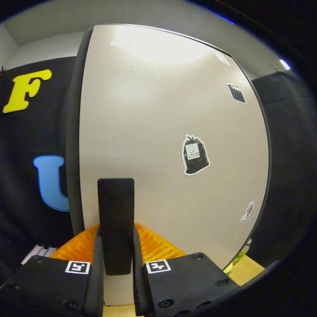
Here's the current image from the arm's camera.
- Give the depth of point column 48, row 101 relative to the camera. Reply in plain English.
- That's 53.1 cm.
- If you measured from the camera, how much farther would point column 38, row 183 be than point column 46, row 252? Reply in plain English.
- Around 22.7 cm deeper.
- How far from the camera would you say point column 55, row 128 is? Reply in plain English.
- Approximately 53.9 cm.
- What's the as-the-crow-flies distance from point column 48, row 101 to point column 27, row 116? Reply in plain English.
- ~14.6 cm
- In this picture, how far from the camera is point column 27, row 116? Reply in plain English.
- 47.8 cm or so.
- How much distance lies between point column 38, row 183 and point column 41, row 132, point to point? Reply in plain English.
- Just about 28.0 cm.
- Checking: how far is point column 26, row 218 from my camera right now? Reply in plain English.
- About 41.9 cm from the camera.
